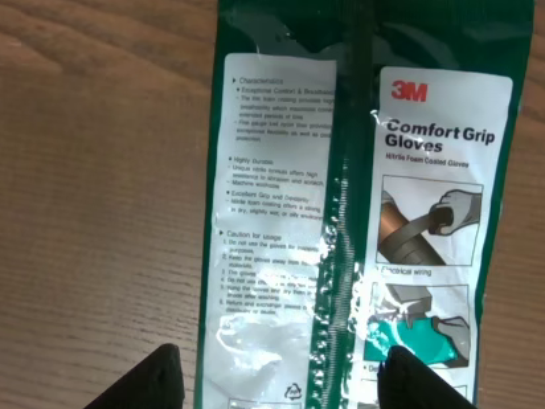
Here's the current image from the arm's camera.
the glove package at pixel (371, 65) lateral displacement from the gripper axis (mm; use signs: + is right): 40
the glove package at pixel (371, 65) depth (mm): 184
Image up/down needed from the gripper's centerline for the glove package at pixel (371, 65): up
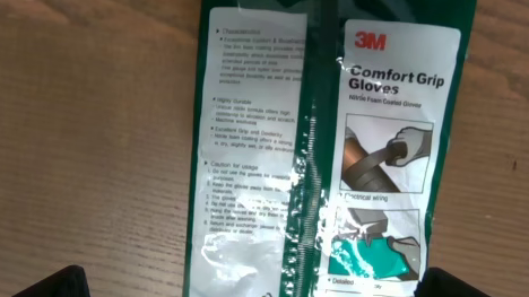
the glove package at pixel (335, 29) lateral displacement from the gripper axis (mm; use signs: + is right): 43
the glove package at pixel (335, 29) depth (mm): 180
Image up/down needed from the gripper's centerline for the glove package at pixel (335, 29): up
